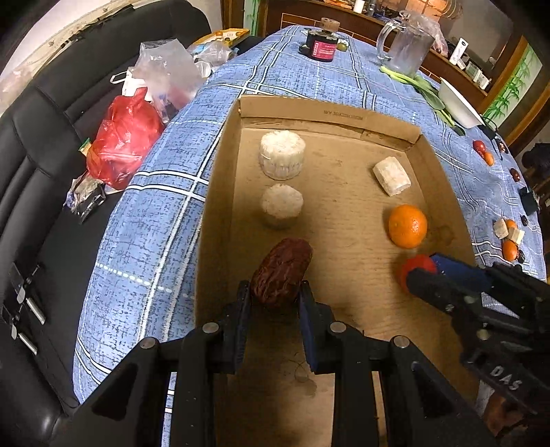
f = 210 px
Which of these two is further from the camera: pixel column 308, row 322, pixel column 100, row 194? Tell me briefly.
Pixel column 100, row 194, it's more distant.

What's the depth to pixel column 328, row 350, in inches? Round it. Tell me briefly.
The camera is 3 inches from pixel column 328, row 350.

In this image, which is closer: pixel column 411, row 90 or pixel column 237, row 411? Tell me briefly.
That would be pixel column 237, row 411.

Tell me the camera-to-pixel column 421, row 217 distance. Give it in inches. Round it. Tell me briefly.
Close to 5 inches.

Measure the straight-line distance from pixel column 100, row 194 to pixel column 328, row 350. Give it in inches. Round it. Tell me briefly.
Roughly 27 inches.

